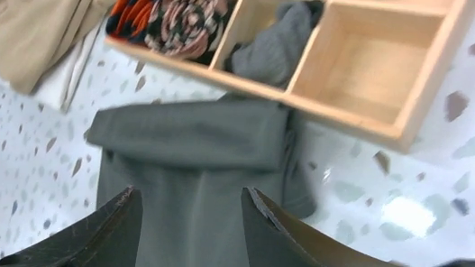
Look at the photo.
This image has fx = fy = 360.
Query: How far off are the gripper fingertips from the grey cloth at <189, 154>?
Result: 14.6 centimeters.
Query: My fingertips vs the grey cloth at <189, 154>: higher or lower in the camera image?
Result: Lower.
